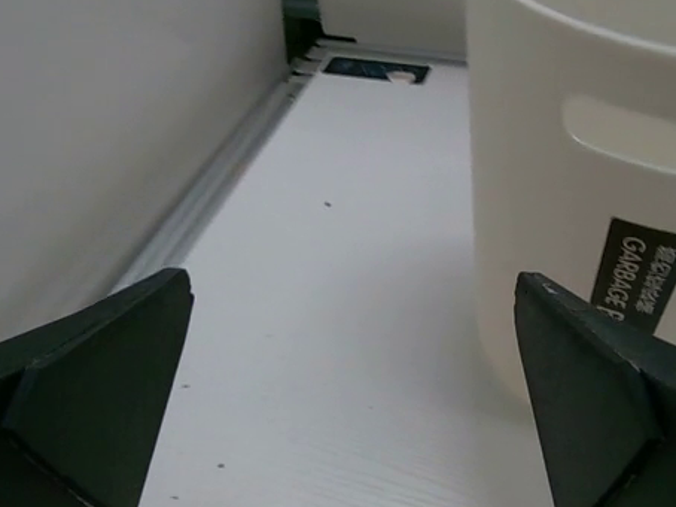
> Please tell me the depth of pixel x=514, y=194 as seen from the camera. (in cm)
22.8 centimeters, roughly.
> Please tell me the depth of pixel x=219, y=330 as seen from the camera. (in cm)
40.2 centimeters, roughly.
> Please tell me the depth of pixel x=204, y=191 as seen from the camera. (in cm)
51.8 centimeters, roughly.
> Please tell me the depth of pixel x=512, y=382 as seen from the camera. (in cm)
33.8 centimeters, roughly.
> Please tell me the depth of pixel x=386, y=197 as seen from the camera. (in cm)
46.5 centimeters, roughly.
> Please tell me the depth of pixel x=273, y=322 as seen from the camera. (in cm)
40.1 centimeters, roughly.
